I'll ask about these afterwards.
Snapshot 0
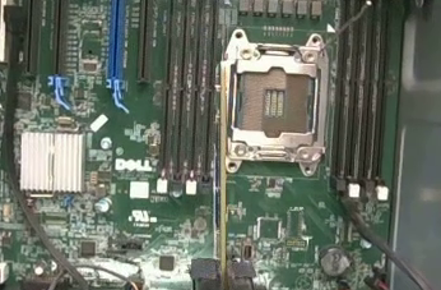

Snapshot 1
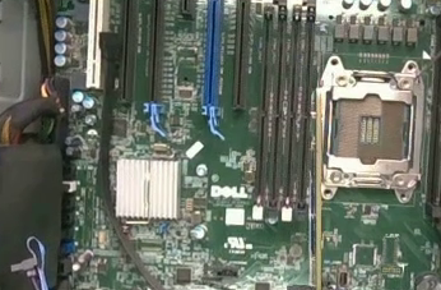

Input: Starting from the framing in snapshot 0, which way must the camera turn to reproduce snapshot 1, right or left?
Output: left
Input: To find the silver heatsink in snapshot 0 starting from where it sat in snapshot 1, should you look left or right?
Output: left
